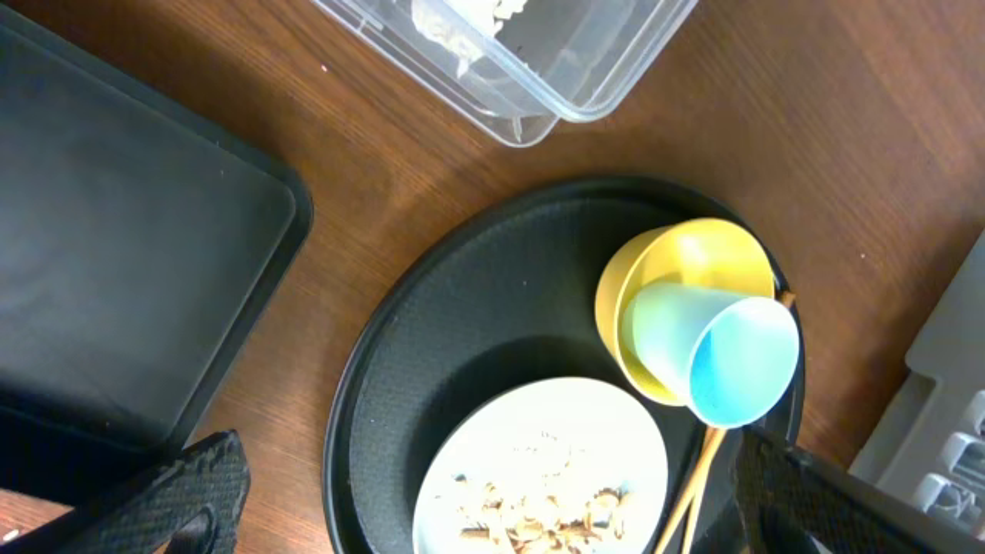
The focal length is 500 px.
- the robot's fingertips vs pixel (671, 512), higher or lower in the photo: higher
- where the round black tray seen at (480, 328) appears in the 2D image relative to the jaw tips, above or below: above
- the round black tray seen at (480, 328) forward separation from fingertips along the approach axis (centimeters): 20.3
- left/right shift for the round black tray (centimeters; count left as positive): 0.8
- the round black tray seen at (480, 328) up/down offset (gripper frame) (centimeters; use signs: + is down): 9.7
